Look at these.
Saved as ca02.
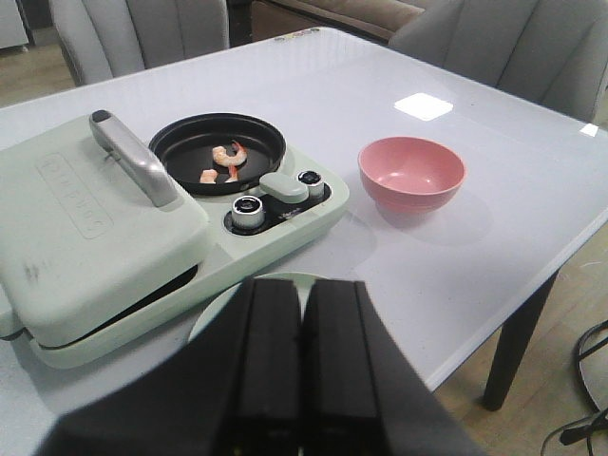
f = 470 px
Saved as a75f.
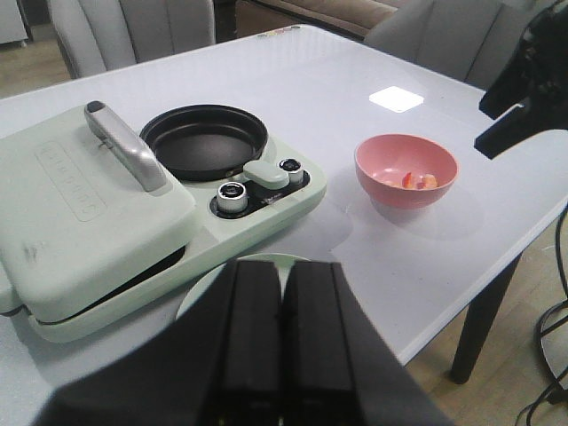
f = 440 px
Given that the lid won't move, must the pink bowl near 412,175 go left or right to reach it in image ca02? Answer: left
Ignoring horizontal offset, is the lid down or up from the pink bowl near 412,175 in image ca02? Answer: down
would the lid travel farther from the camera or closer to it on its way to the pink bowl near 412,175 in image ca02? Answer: farther
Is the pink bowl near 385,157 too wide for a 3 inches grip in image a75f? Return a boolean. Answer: true
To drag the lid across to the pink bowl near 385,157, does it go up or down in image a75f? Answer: up
